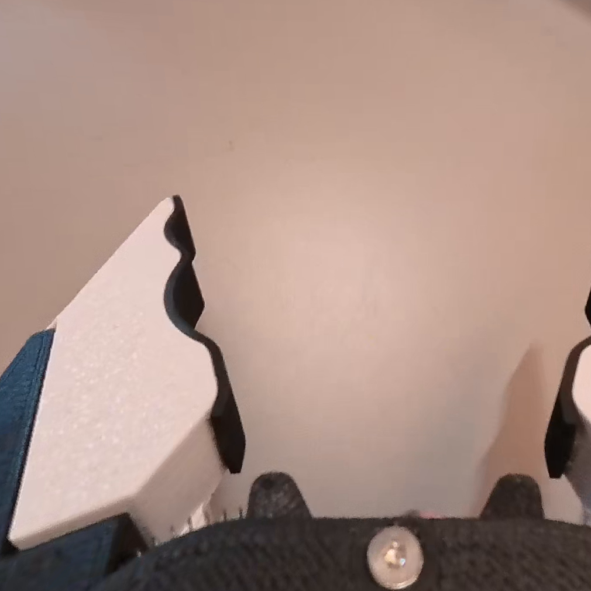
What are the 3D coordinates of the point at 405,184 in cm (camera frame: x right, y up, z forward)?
(5.3, 5.4, 21.6)

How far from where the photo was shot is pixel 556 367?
0.601 ft

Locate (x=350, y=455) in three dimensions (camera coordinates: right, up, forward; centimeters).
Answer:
(2.2, -5.6, 17.8)

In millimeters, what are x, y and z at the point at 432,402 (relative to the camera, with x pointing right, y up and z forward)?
(54, -41, 182)

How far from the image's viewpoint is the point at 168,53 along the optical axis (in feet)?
0.812

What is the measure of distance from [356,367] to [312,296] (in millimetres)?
34

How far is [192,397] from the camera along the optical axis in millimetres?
78

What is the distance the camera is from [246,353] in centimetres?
19.3

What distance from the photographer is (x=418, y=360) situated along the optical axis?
7.41 inches

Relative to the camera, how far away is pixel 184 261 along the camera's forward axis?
105mm

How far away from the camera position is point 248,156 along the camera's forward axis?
22.4 centimetres

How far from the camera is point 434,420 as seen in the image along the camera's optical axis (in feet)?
0.591

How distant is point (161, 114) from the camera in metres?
0.233
